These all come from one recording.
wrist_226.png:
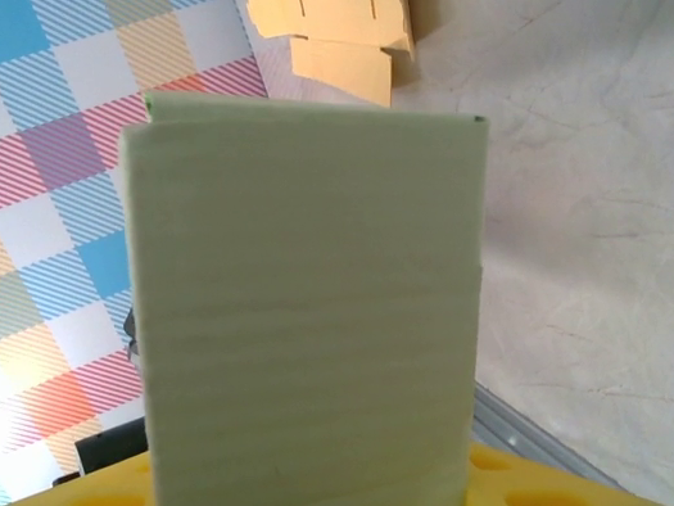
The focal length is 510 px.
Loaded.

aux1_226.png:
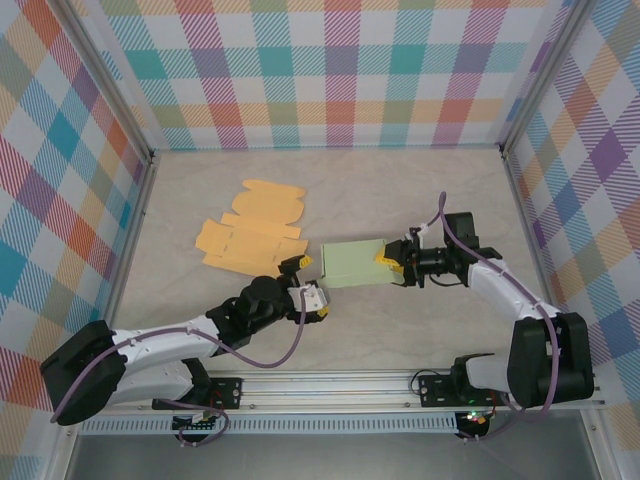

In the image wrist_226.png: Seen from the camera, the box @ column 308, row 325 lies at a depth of 60 millimeters.
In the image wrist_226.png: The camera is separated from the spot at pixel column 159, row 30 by 716 millimeters.
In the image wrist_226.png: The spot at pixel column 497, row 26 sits 244 millimeters from the camera.
